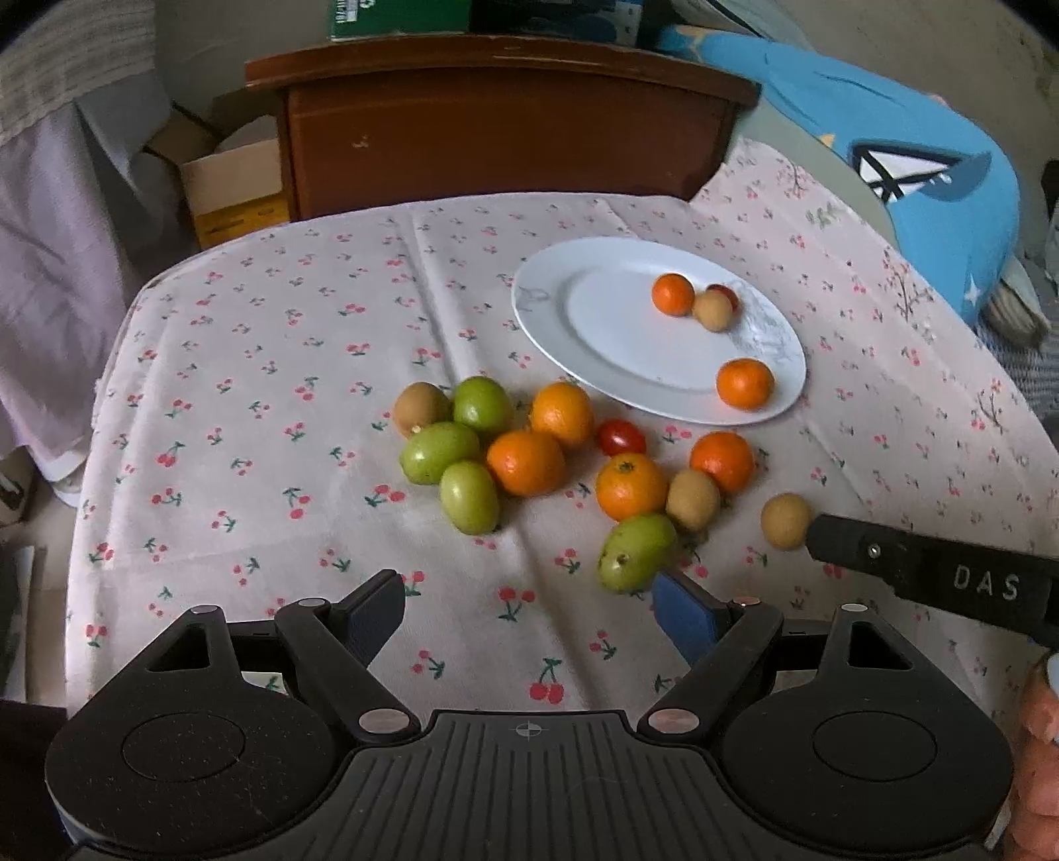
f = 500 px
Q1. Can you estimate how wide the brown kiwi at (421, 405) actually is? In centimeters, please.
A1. about 2.7 cm

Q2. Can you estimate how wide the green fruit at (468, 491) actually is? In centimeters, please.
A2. about 2.3 cm

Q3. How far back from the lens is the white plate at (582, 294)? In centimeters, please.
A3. about 32.5 cm

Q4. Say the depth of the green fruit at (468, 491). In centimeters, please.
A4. about 19.7 cm

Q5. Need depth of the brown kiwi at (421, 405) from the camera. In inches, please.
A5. about 8.7 in

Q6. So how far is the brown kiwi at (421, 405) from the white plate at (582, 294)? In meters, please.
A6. about 0.160 m

